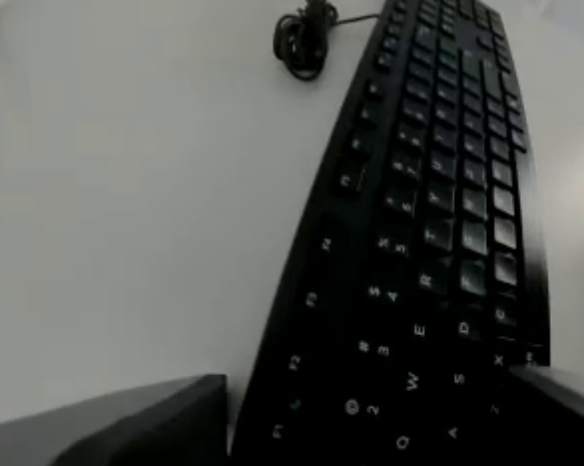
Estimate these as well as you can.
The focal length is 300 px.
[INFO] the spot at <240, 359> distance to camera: 13 cm
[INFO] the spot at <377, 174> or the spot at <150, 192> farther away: the spot at <150, 192>
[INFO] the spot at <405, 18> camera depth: 17 cm
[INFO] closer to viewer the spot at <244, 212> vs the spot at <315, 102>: the spot at <244, 212>
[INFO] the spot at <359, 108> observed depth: 13 cm
